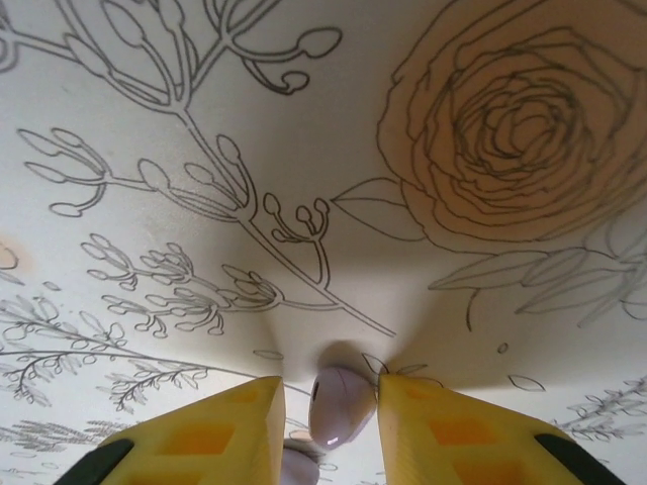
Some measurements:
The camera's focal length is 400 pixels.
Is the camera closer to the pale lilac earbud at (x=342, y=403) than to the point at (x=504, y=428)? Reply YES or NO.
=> NO
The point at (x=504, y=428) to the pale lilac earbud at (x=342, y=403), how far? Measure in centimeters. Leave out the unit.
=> 3.4
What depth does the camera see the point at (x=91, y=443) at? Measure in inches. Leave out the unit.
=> 5.4
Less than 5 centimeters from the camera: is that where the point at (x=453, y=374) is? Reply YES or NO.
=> NO
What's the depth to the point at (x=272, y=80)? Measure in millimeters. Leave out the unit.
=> 50
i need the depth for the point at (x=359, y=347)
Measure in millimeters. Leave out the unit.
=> 84
